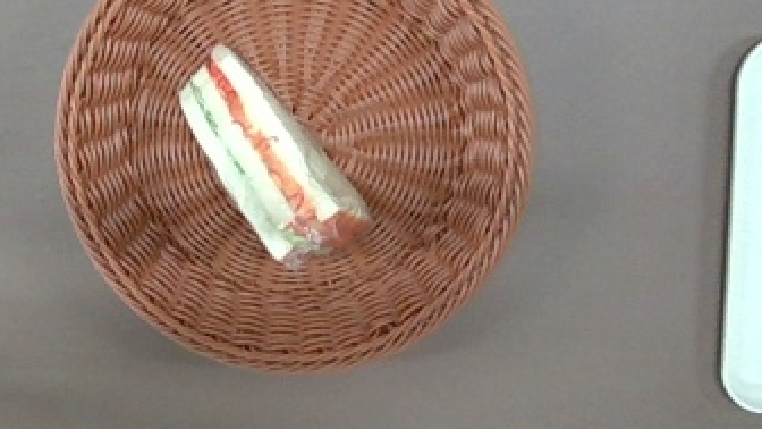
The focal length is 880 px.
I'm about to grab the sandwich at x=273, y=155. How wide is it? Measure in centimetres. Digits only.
5.5

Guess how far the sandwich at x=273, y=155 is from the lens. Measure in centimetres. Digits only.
49.7

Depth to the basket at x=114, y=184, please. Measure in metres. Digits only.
0.576

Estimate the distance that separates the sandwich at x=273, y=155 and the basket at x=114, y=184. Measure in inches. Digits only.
5.3

